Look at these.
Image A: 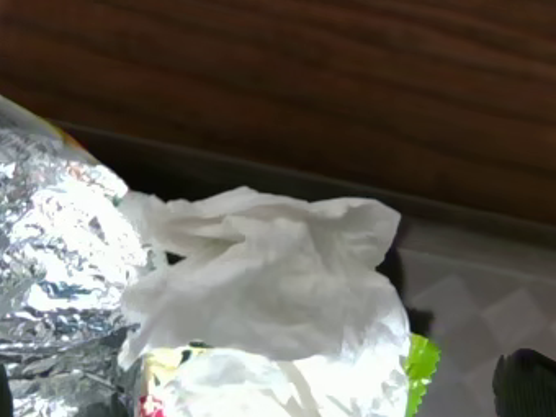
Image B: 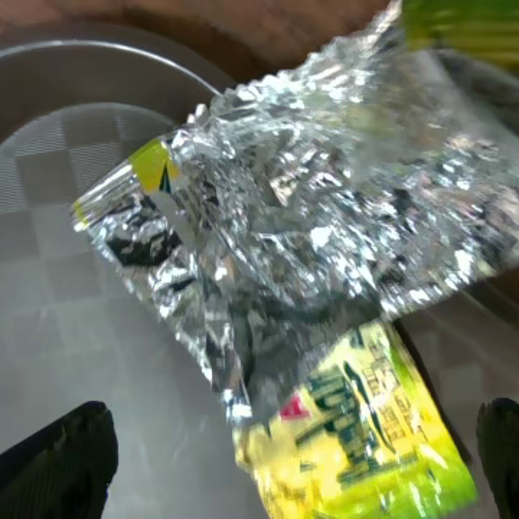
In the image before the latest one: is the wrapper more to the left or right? Left.
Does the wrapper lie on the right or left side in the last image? Right.
